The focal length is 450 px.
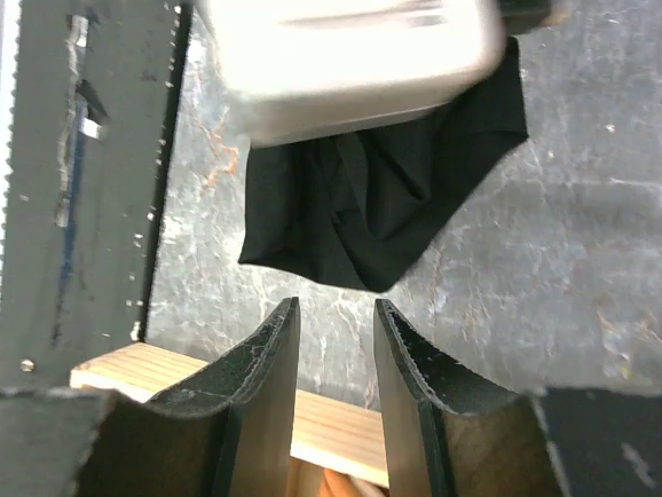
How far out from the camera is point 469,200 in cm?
20.9

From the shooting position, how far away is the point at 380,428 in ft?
0.705

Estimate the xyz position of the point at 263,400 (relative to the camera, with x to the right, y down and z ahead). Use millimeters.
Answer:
(-12, 27, 81)

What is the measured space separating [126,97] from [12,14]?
0.324 ft

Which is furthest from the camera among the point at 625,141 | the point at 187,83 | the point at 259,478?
the point at 187,83

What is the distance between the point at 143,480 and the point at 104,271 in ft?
0.883

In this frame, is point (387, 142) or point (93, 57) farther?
point (93, 57)

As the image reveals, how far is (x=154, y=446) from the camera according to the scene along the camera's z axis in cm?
4.3

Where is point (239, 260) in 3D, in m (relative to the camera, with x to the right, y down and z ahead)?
(-0.046, 0.006, 0.230)

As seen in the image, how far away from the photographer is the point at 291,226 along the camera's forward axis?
227mm

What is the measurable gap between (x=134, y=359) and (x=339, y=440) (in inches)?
5.01

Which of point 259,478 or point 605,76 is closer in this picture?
point 259,478

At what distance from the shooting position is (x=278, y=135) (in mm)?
78

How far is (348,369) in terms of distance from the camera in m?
0.236

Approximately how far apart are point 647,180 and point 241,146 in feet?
0.639

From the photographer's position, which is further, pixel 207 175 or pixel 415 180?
pixel 207 175

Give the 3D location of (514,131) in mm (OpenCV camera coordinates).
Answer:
(83, -53, 200)

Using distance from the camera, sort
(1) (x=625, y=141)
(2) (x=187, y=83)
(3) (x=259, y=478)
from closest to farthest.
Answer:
1. (3) (x=259, y=478)
2. (1) (x=625, y=141)
3. (2) (x=187, y=83)

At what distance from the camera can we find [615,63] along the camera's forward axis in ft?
0.610

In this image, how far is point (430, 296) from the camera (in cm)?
21.9

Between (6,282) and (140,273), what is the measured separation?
0.107m

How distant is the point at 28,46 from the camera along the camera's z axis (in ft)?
0.918

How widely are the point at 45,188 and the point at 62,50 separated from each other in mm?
84
